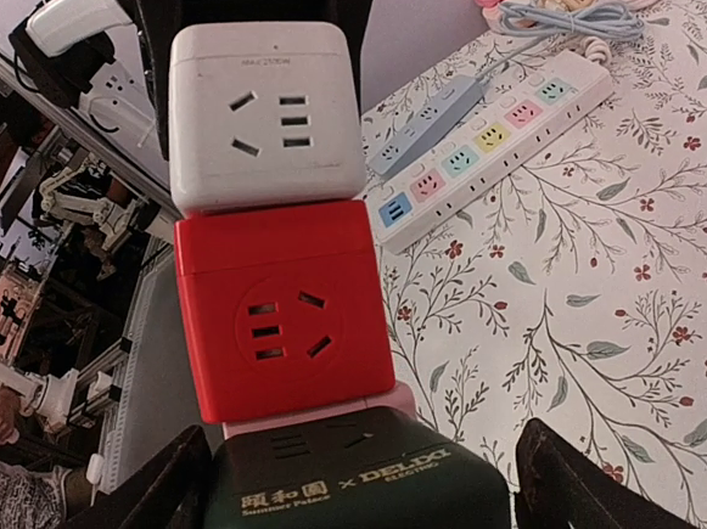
**Operator question: is the white adapter at <265, 130> to the gripper's left in this view? Write 1 for yes and 0 for no.**
1

**in the cam frame, jaws up or down toward the white adapter at <265, 130>
Reply in plain English.**
Up, in its own frame.

**Forward gap along the gripper's axis between gripper tips and the white adapter at <265, 130>? [cm] Reply in plain English.**
About 4.7 centimeters, forward only.

